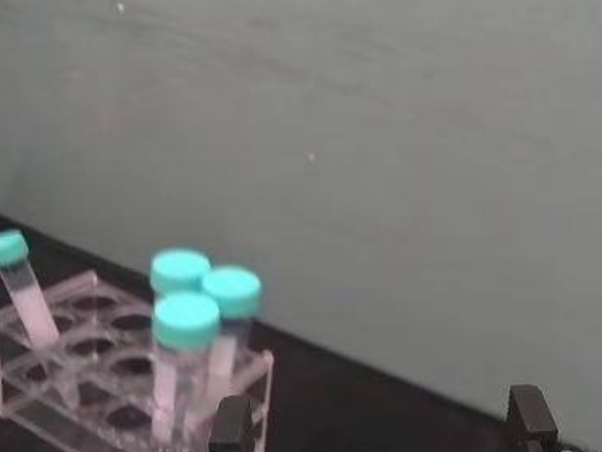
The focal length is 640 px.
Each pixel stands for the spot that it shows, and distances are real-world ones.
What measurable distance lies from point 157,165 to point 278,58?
263mm

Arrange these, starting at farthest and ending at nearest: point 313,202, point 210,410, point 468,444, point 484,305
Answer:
point 313,202 → point 484,305 → point 468,444 → point 210,410

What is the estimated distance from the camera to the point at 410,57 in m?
0.688

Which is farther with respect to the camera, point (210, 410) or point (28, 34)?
point (28, 34)

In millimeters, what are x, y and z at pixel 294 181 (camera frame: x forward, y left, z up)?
(822, 7, 58)

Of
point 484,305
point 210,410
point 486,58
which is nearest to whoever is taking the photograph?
point 210,410

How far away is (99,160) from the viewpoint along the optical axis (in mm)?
983

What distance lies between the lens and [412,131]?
28.24 inches

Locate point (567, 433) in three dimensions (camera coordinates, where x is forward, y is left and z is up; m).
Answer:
(0.754, -0.322, -0.251)

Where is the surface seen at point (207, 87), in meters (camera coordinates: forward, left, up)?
(0.840, 0.122, 0.182)

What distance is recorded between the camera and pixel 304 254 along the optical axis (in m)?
0.854

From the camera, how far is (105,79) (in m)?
0.921

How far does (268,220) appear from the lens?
864mm

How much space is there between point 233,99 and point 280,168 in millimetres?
108

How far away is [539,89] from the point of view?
24.78 inches

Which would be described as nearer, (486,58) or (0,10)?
(486,58)

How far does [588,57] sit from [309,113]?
0.328 meters

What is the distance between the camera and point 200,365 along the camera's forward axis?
346 millimetres

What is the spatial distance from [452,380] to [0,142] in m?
0.814

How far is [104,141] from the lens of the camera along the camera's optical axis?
96.2 centimetres

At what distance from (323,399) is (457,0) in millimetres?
425

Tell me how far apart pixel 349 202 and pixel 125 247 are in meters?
0.410

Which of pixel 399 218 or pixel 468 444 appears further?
pixel 399 218
